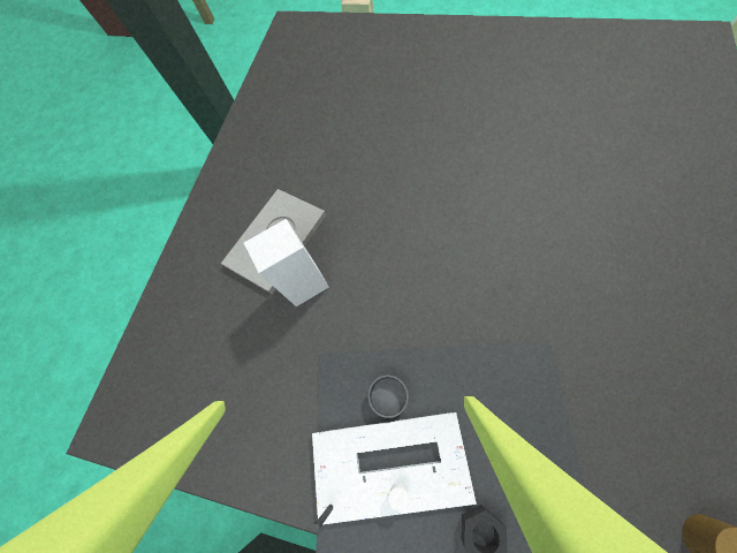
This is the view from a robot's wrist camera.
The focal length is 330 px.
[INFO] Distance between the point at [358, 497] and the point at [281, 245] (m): 0.272m
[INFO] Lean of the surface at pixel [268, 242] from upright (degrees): 90 degrees
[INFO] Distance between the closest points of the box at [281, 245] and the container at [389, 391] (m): 0.137m
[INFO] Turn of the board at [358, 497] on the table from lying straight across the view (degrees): 8 degrees
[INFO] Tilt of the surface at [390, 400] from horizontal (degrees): 0 degrees
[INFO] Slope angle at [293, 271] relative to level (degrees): 90 degrees
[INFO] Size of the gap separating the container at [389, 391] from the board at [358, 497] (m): 0.005m
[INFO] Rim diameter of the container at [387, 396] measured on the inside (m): 0.041m
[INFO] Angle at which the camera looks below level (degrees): 68 degrees
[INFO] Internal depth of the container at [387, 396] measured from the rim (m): 0.018m
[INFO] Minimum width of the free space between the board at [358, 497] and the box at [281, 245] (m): 0.156m
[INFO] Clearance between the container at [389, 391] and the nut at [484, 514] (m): 0.112m
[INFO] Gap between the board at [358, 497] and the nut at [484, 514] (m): 0.005m
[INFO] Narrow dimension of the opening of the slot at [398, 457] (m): 0.020m
